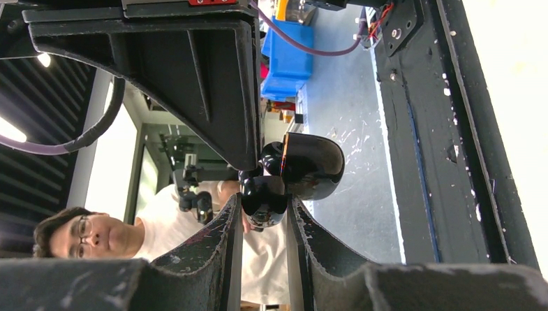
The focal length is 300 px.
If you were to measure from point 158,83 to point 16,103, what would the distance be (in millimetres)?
3607

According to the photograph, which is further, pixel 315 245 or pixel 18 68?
pixel 18 68

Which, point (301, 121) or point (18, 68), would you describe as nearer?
point (301, 121)

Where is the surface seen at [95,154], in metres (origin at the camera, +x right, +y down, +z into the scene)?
(-2.349, -0.018, 3.950)

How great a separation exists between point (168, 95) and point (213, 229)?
83mm

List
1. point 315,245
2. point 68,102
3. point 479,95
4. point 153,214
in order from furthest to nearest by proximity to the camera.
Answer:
point 68,102 → point 153,214 → point 479,95 → point 315,245

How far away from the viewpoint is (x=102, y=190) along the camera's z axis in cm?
414.5

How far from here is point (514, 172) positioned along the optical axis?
0.770 ft

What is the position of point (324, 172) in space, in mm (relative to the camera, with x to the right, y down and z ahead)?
(23, 8, 138)

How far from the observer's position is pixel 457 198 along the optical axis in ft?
0.953

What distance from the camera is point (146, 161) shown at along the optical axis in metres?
5.006

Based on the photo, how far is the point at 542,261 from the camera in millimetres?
211

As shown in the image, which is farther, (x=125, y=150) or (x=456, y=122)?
(x=125, y=150)

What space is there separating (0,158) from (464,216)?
3.542 metres

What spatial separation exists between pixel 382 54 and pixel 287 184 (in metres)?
0.371

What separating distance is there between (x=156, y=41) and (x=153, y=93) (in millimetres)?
24

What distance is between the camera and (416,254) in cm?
34.0

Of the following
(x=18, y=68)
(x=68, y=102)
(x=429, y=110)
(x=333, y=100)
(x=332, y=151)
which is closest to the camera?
(x=332, y=151)

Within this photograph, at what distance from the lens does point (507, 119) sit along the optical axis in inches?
9.58

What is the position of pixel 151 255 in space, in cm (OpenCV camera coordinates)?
(-39.0, 31.7, 95.3)

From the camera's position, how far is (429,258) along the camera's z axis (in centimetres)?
31.7

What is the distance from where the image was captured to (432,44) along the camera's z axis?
1.102 feet

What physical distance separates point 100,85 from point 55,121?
937 mm
